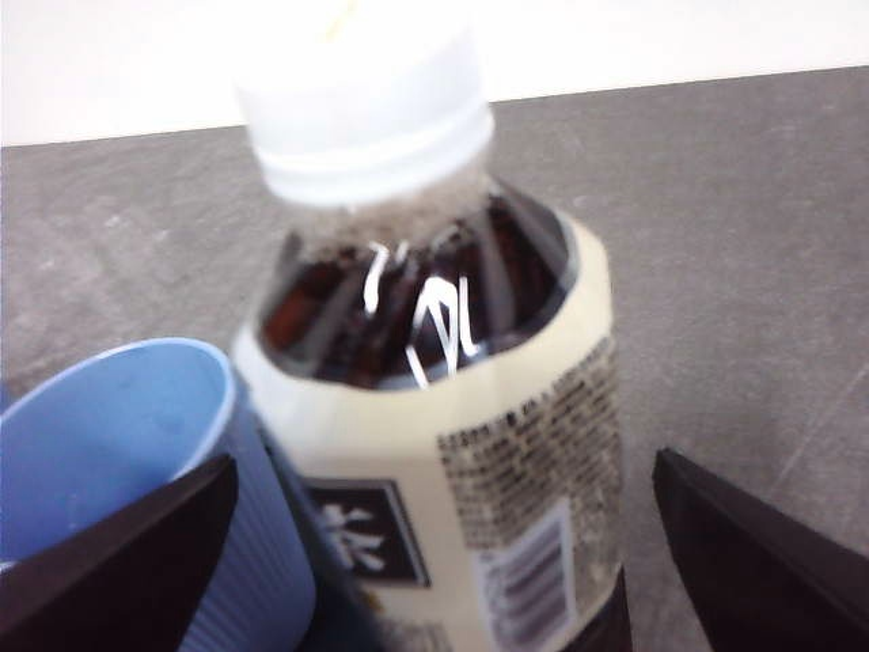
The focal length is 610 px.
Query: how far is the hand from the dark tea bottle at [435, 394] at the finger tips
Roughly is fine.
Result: 5 centimeters
